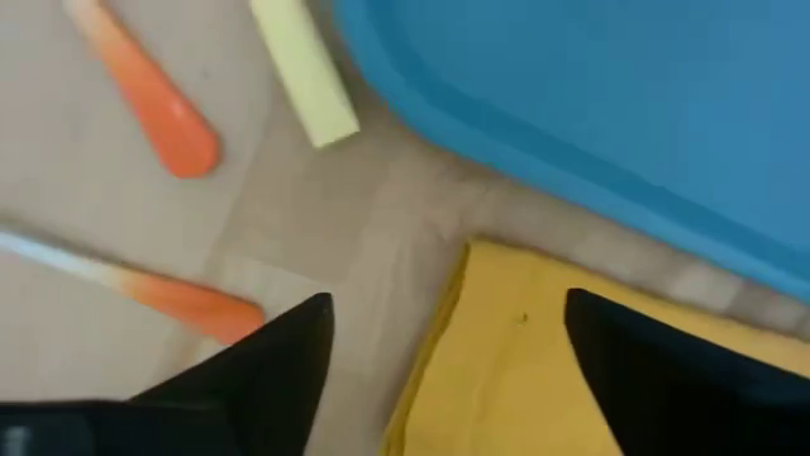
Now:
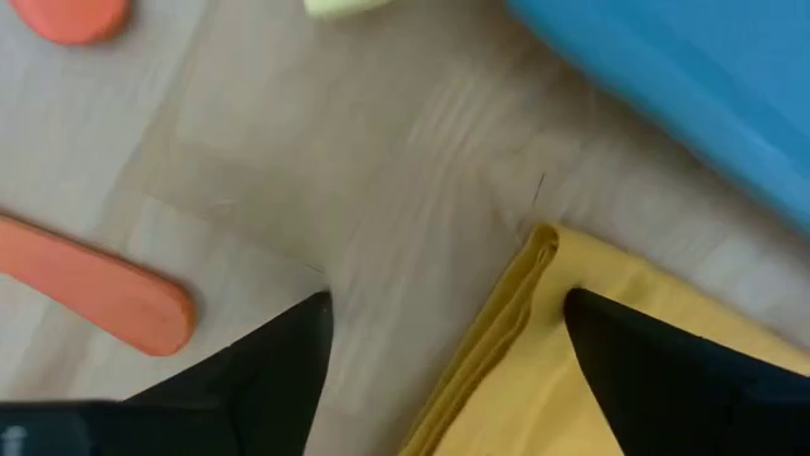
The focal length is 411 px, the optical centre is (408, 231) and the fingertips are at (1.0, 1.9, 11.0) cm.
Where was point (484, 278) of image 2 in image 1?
[439, 277]
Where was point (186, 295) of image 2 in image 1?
[253, 308]
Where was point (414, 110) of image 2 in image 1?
[378, 187]
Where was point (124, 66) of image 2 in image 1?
[216, 184]
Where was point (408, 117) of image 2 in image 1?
[375, 191]
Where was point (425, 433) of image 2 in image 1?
[411, 385]
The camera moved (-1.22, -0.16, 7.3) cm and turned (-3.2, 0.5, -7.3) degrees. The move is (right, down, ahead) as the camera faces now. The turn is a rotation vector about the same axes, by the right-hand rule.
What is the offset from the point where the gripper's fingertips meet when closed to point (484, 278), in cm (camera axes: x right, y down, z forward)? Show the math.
Match in image 1: (439, 277)
Lens distortion: small
Corrected for the turn = (439, 277) rotated by (3.2, -0.5, 7.3) degrees = (431, 257)
Shift in x = 431 - 484 = -53 px
Pixels from centre = 431 - 408 = 23 px
Depth = (focal length × move right - pixels from centre × move ahead) / shift = (411 × (-1.22) - 23 × 7.3) / (-53) = (-501.42 - 167.9) / (-53) = -669.32 / (-53) = 12.6 cm
Right of the camera = (x - centre x) × depth / focal length = (484 - 408) × 12.6 / 411 = 2.3 cm
Down from the camera = (y - centre y) × depth / focal length = (278 - 231) × 12.6 / 411 = 1.4 cm
Offset = (right, down, depth) - fingertips = (2.3, 1.4, 12.6) - (1.0, 1.9, 11.0) = (1.3, -0.5, 1.6) cm
Would the fingertips close on that exact spot? no
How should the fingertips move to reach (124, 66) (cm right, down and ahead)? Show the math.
Match in image 1: (216, 184)
Lens distortion: small
Corrected for the turn = (216, 184) rotated by (3.2, -0.5, 7.3) degrees = (219, 136)
Shift in x = 219 - 124 = 95 px
Pixels from centre = 219 - 408 = -189 px
Depth = (focal length × move right - pixels from centre × move ahead) / shift = (411 × (-1.22) - (-189) × 7.3) / 95 = (-501.42 - (-1379.7)) / 95 = 878.28 / 95 = 9.2 cm
Right of the camera = (x - centre x) × depth / focal length = (124 - 408) × 9.2 / 411 = -6.4 cm
Down from the camera = (y - centre y) × depth / focal length = (66 - 231) × 9.2 / 411 = -3.7 cm
Offset = (right, down, depth) - fingertips = (-6.4, -3.7, 9.2) - (1.0, 1.9, 11.0) = (-7.4, -5.6, -1.8) cm
Would the fingertips close on that exact spot? no
